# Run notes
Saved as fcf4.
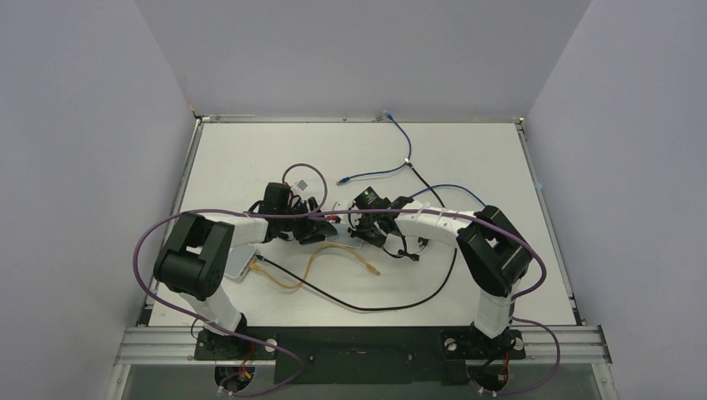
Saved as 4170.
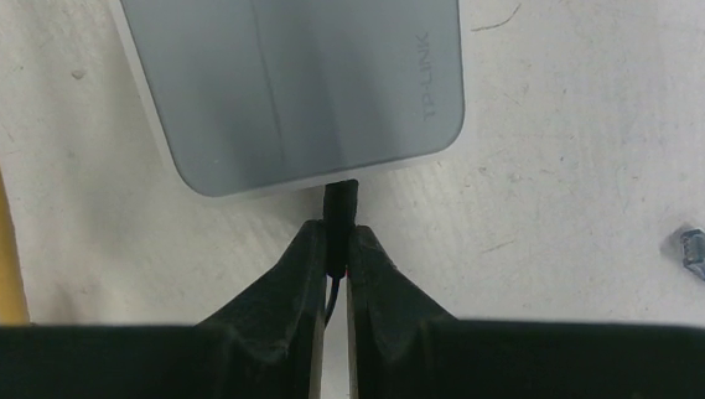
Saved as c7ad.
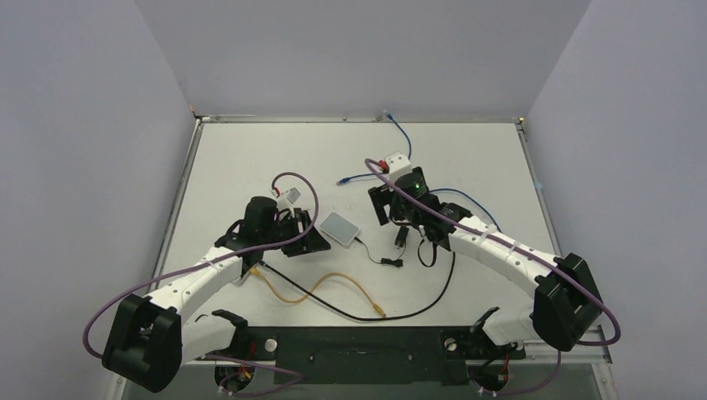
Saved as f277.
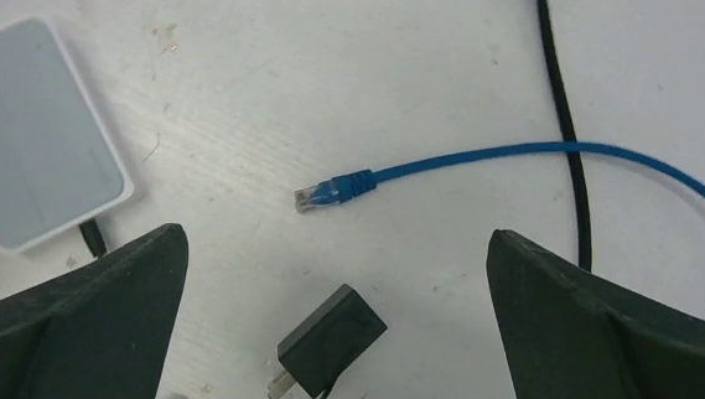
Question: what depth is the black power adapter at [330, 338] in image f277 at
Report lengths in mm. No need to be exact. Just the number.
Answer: 259

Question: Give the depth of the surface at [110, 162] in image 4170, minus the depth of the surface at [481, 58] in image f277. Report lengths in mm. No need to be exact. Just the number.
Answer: -176

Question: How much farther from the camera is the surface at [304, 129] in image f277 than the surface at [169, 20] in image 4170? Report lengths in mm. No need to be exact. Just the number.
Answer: 194

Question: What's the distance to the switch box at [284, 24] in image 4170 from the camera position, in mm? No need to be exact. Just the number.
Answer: 103

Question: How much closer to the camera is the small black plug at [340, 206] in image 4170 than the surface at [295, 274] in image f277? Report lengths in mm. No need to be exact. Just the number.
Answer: 151

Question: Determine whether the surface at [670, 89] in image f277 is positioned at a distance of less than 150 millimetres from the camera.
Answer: No.

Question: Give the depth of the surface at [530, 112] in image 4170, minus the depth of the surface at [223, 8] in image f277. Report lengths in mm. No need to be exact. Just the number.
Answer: -146

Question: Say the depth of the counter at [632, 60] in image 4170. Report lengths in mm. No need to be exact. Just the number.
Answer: 143

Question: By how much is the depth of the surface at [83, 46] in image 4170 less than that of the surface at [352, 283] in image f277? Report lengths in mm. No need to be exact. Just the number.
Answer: 173

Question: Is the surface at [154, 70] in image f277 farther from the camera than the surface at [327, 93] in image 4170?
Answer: Yes.

